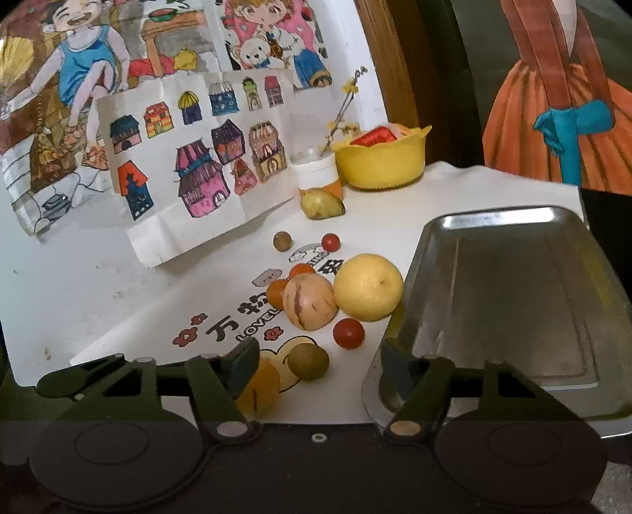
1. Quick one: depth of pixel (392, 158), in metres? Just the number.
0.477
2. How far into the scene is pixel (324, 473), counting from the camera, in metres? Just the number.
0.044
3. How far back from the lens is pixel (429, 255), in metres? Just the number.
0.306
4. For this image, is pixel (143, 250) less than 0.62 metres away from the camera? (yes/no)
yes
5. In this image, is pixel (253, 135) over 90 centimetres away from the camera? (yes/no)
no
